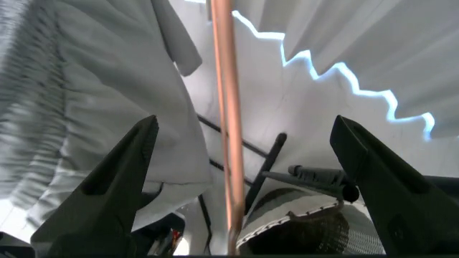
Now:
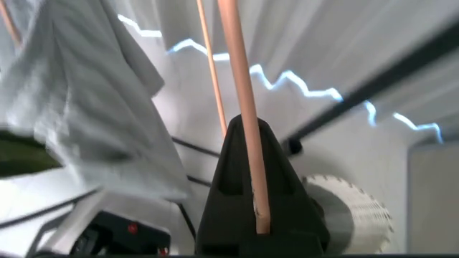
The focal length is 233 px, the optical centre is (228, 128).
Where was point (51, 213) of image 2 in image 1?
hidden
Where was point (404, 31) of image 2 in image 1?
out of view
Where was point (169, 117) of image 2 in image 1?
[202, 95]
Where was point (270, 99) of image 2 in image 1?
[312, 91]
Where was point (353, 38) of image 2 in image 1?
[437, 39]
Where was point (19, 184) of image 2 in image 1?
hidden
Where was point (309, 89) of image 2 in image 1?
[360, 87]
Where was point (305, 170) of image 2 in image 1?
hidden
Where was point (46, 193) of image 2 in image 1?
hidden
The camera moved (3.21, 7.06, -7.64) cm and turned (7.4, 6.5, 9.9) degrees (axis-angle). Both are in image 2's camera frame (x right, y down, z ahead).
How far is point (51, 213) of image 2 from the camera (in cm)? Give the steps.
Match in image 1: hidden, so can't triangulate
Estimated depth ≈ 99.1 cm
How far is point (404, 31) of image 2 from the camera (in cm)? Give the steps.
Match in image 1: out of view, so can't triangulate
Estimated depth ≈ 79.4 cm
